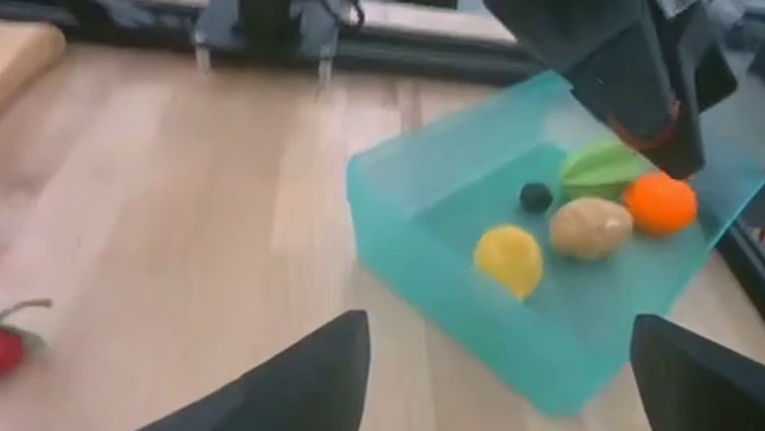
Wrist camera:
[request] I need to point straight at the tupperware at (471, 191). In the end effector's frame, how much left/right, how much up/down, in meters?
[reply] 0.003 meters to the right / 0.039 meters down.
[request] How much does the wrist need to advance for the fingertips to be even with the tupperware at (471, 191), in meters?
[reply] 0.304 meters.
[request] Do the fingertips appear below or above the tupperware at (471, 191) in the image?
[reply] Below.
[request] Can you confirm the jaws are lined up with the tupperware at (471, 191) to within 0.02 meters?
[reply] No.
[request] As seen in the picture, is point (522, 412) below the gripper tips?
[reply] Yes.
